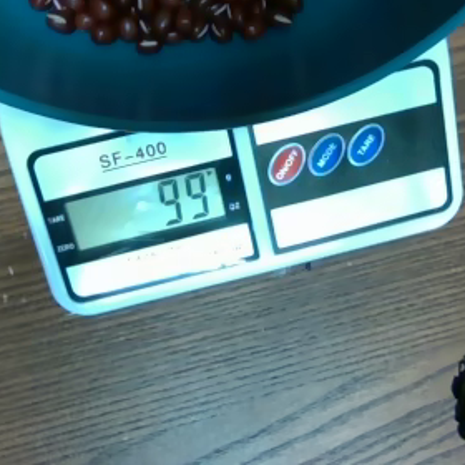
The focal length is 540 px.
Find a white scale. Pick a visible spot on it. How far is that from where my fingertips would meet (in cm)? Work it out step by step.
Where the fingertips would meet: pixel (214, 358), depth ≈ 9.5 cm
White scale: pixel (171, 213), depth ≈ 18.7 cm
Forward = object depth - fingertip depth = 18.7 - 9.5 = 9.2 cm
Right of the fingertips ≈ -1.6 cm
Down from the fingertips ≈ -1.8 cm
Total distance = √(forward² + right² + down²) = √(9.2² + (-1.6)² + (-1.8)²) = 9.5 cm
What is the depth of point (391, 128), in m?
0.189
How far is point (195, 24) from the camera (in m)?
0.150
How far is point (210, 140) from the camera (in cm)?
18.3
